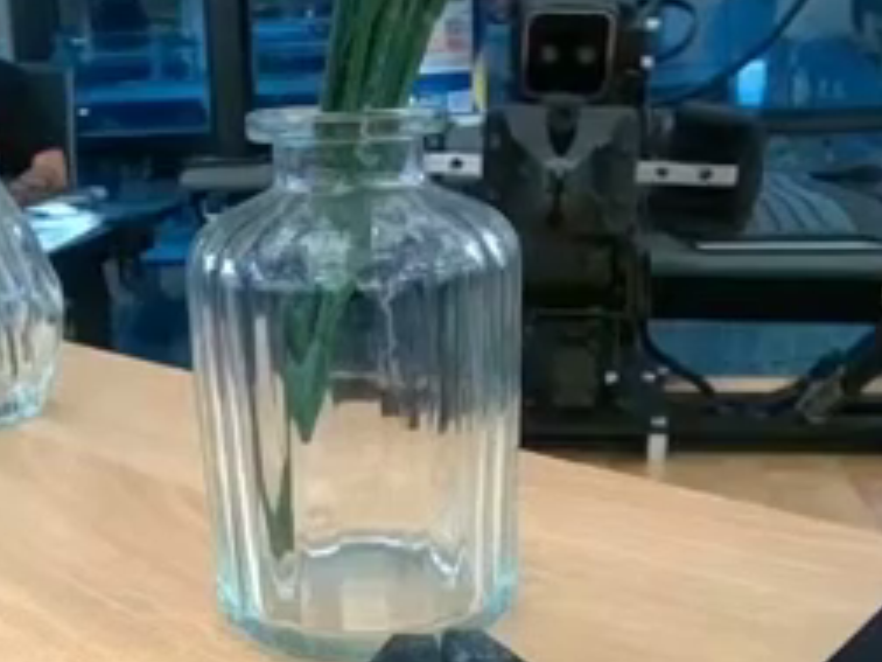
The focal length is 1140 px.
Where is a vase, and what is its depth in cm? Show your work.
Pixel: (358, 281)
Endpoints: (197, 383), (519, 383)
Apparent size = 519 - 197 = 322 px
Physical size ≈ 6.1 cm
Depth = focal length * physical size / apparent size = 1140 * 6.1 / 322 = 21.6 cm
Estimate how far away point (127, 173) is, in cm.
348.6
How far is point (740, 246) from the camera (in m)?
1.005
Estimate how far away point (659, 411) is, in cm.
76.1
